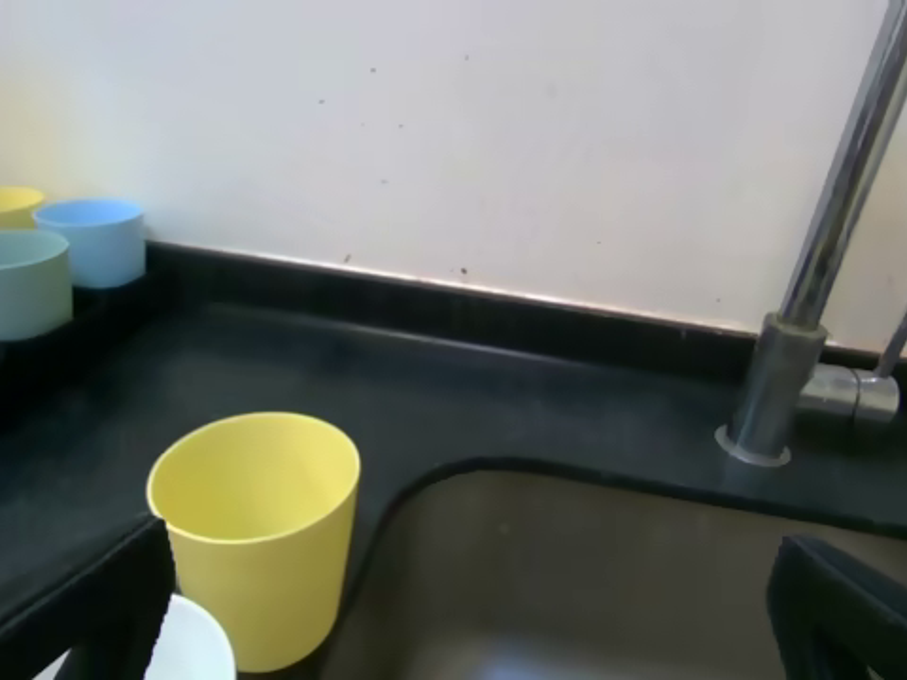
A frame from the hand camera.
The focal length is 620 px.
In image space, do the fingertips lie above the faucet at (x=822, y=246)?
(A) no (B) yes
A
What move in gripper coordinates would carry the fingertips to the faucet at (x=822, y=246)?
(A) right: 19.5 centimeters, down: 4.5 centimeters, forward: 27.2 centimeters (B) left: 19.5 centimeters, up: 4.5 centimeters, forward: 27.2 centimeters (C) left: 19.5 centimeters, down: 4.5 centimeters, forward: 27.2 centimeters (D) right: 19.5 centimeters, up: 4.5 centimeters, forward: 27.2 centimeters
A
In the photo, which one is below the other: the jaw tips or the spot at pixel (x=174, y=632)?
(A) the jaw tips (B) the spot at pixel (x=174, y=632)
B
